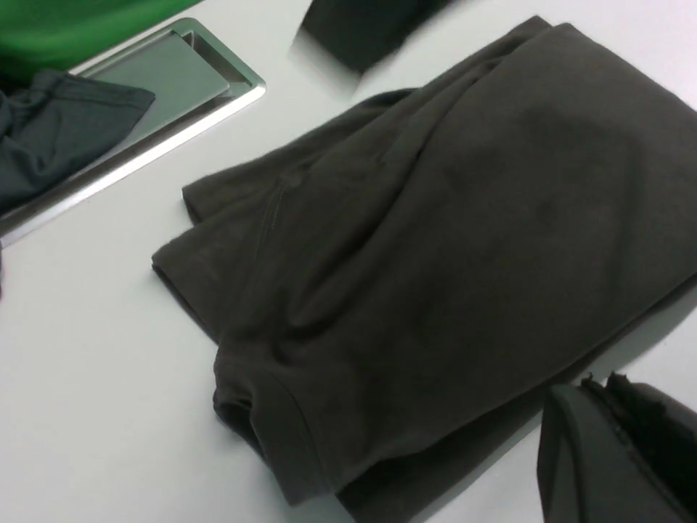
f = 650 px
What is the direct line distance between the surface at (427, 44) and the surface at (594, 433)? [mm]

467 millimetres

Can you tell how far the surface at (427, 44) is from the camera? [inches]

20.5 inches

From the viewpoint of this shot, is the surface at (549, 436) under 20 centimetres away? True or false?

True

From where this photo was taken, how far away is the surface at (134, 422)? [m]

0.367 metres

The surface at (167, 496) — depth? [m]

0.343 metres

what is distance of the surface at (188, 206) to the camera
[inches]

17.5 inches

